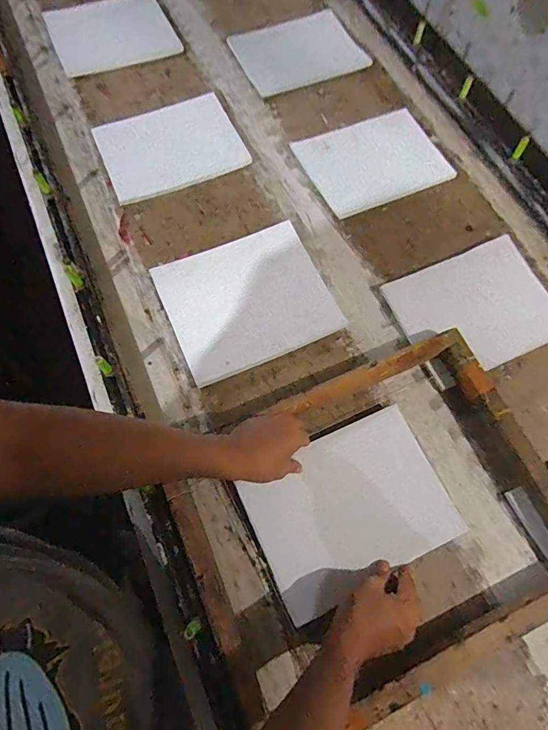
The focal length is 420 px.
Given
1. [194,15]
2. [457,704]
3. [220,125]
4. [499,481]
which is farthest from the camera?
[194,15]

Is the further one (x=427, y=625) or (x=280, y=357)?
(x=280, y=357)

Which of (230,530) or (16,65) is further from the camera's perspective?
(16,65)

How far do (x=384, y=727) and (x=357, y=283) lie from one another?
0.643m

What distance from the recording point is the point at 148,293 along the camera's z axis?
73.7 centimetres

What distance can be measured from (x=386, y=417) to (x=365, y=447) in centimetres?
5.7

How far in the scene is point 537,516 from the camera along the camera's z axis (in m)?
0.592

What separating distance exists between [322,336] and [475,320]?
268 millimetres

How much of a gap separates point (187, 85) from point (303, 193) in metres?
0.369

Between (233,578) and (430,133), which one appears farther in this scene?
(430,133)

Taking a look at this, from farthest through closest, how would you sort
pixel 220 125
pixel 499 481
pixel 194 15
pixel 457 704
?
pixel 194 15 > pixel 220 125 > pixel 499 481 > pixel 457 704

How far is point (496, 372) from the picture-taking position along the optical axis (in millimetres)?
699

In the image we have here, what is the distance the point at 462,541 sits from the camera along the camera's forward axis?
0.607 meters

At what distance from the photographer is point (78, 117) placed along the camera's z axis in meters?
0.885

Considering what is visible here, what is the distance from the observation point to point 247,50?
94.0cm

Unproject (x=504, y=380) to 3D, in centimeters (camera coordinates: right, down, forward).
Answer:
(38.1, 2.5, 69.5)

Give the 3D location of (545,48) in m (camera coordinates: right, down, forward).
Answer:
(0.639, -0.747, 0.993)

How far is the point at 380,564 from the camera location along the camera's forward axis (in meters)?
0.572

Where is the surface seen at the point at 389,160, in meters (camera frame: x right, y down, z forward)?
(0.229, -0.405, 0.841)

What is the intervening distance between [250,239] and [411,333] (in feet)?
1.084

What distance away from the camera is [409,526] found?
581 mm

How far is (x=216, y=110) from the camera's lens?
2.851ft
